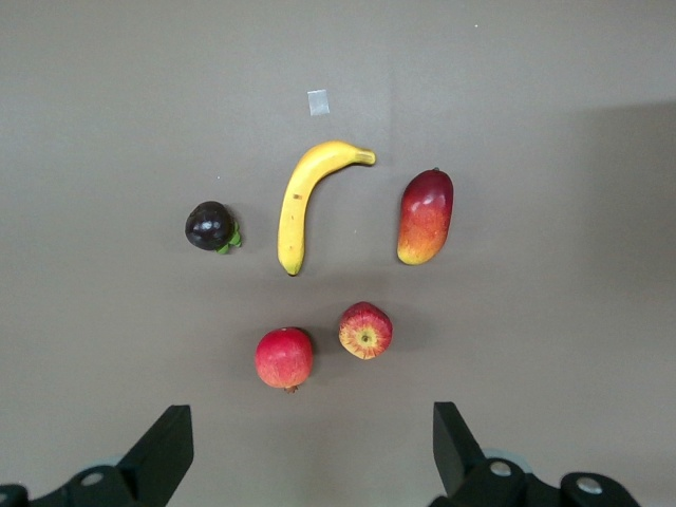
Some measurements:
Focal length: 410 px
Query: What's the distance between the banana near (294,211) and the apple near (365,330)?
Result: 0.173 m
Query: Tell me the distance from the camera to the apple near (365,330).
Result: 0.515 m
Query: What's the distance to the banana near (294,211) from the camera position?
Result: 0.513 m
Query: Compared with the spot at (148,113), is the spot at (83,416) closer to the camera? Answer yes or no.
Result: no
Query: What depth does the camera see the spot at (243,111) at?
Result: 0.526 m
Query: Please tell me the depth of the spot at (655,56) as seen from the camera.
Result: 0.499 m
